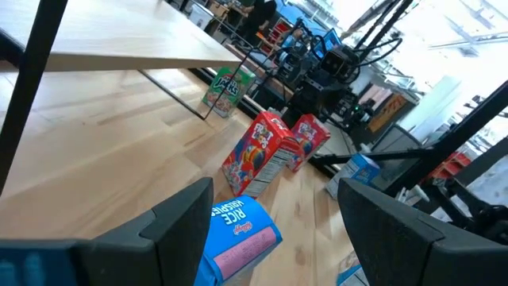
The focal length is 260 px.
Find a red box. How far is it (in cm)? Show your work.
Location: (265, 149)
Endpoints: (231, 187), (285, 124)
Span in pixels = sqrt((285 - 231)^2 + (187 - 124)^2) = 83 px
Real span ≈ 12.9 cm
Distance from the camera = focal length * real span / span in pixels = 260 * 12.9 / 83 = 40.4 cm
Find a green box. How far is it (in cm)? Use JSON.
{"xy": [240, 83], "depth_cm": 58.6}
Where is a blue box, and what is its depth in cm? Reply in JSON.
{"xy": [244, 237], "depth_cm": 14.3}
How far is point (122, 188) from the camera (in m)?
0.282
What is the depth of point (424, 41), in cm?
404.5
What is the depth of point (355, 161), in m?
0.619
